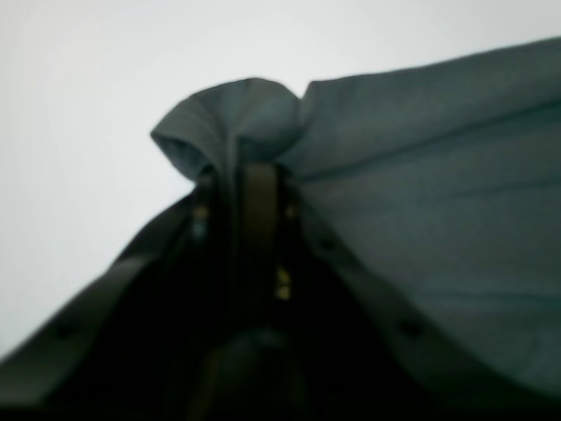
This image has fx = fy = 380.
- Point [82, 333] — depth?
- 5.9cm
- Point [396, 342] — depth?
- 6.4cm
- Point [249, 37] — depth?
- 14.9cm
